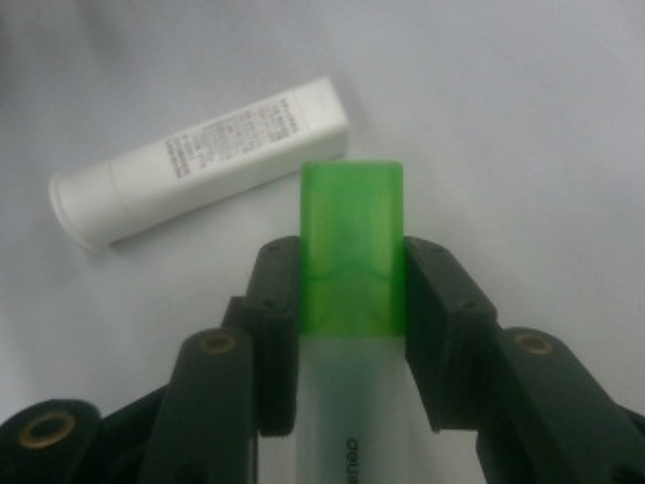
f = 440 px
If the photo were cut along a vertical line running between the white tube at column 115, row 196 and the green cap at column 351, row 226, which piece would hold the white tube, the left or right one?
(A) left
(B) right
(A) left
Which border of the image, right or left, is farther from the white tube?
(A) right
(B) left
(A) right
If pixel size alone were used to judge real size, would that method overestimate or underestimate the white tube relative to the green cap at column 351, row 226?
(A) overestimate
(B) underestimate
(B) underestimate
